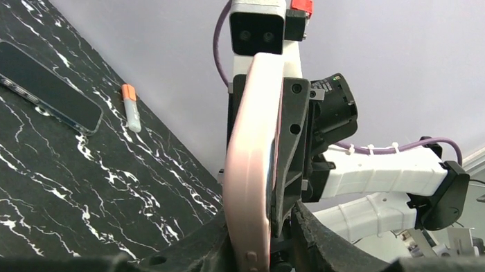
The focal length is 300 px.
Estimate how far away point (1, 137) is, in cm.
33.0
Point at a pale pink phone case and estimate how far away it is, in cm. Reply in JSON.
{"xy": [253, 147], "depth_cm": 8.0}
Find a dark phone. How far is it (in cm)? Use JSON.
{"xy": [10, 66], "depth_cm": 38.2}
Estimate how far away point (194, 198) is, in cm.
59.0
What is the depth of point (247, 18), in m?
0.219
